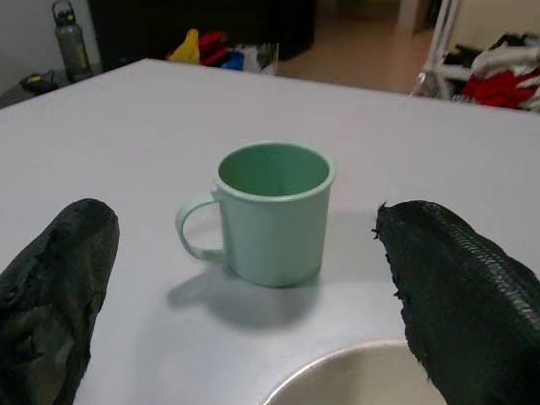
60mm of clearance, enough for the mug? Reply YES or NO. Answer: NO.
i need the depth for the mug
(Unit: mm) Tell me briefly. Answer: Roughly 260mm.
